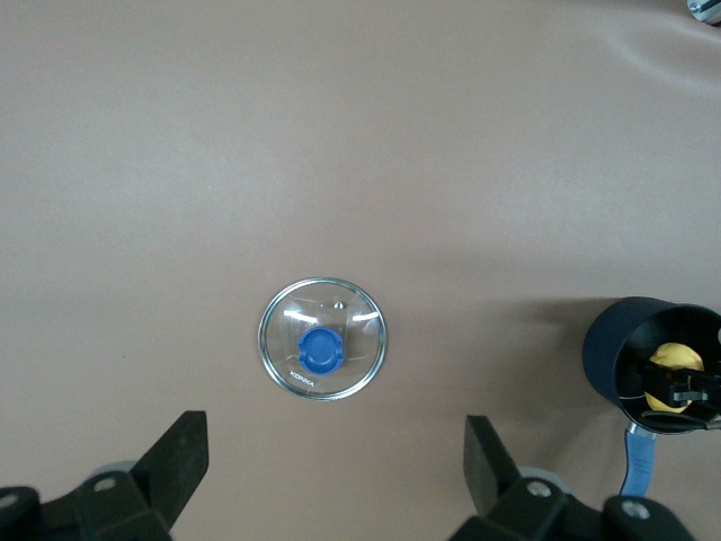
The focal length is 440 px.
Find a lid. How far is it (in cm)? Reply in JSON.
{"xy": [321, 338], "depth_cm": 53.5}
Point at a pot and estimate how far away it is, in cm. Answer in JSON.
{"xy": [613, 345], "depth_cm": 54.9}
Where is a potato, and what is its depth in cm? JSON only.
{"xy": [674, 361], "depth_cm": 52.5}
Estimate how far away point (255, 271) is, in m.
0.579
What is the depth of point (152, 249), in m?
0.568
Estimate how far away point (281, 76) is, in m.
0.549
